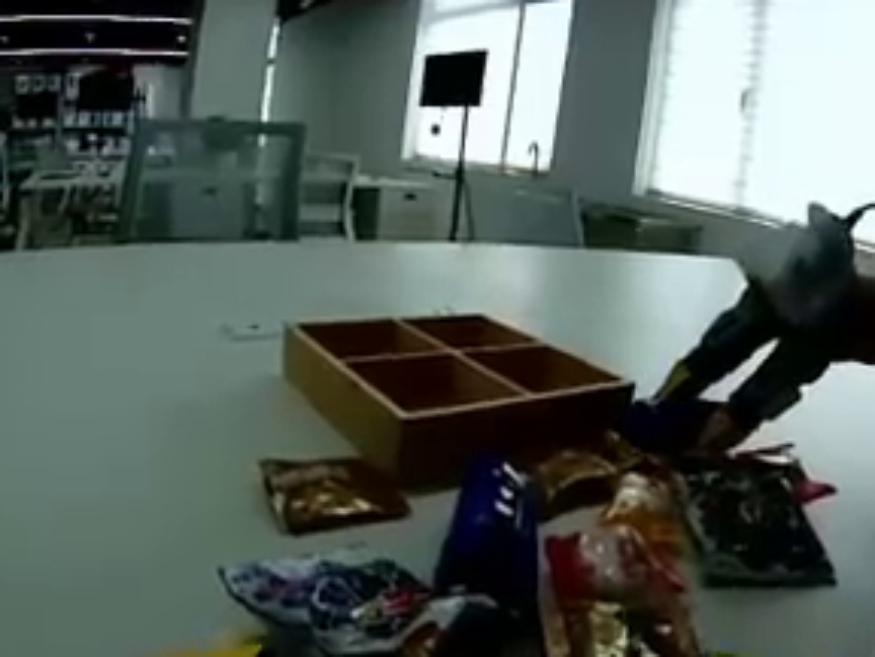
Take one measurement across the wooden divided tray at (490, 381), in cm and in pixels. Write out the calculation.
Real span ≈ 23.0 cm
Edges: (316, 407), (629, 392)
Span in the image = √((629 - 316)² + (407 - 392)²) = 313 px
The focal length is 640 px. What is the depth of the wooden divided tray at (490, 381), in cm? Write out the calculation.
Depth = focal length · real span / span in the image = 640 · 23.0 / 313 = 47.0 cm
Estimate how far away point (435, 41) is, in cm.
427.9
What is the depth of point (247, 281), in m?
0.840
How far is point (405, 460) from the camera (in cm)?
37.0
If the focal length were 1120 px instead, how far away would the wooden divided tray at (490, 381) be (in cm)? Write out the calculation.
Depth = focal length · real span / span in the image = 1120 · 23.0 / 313 = 82.3 cm
